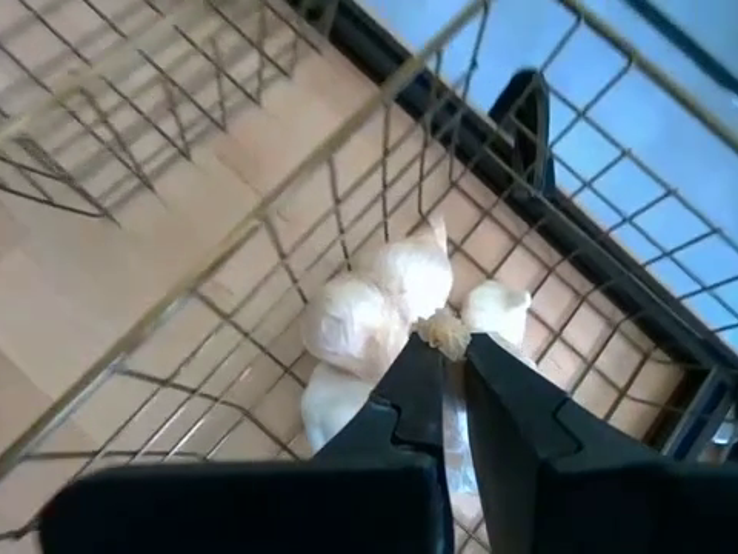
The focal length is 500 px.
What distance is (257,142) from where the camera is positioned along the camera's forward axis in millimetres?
286

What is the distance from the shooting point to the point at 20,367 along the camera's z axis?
0.809 feet

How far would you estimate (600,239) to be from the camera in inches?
10.85

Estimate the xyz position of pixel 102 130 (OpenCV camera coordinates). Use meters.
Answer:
(-0.144, -0.079, 0.277)

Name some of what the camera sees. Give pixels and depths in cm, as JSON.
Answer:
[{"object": "garlic bulb", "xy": [442, 330], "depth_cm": 10.1}]

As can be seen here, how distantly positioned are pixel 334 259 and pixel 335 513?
9.50 inches

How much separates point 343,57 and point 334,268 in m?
0.131

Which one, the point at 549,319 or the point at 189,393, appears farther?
the point at 549,319

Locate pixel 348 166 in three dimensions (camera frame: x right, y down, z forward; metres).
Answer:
(-0.011, -0.063, 0.289)

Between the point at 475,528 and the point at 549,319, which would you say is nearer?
the point at 475,528

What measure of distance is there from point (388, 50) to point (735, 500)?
0.966 ft

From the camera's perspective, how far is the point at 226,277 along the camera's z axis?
267mm

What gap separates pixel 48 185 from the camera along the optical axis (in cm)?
26.8

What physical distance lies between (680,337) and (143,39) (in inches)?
13.59

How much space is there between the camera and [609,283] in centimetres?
27.4

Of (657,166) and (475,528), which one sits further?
(657,166)

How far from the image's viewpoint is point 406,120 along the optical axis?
299mm

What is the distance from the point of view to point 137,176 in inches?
10.76
